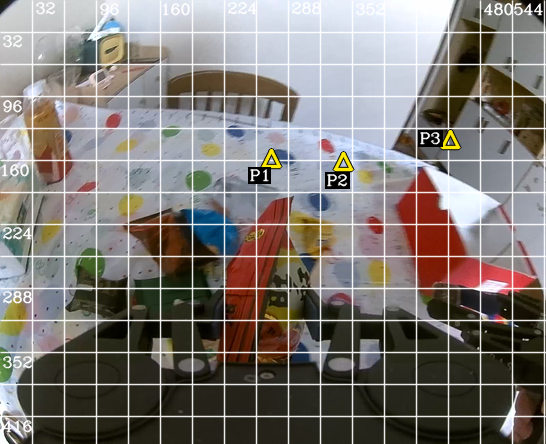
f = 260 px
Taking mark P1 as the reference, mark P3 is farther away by 148.3 centimeters.
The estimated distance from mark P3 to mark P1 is 249.1 centimeters.
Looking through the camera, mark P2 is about 52.2 centimeters away.
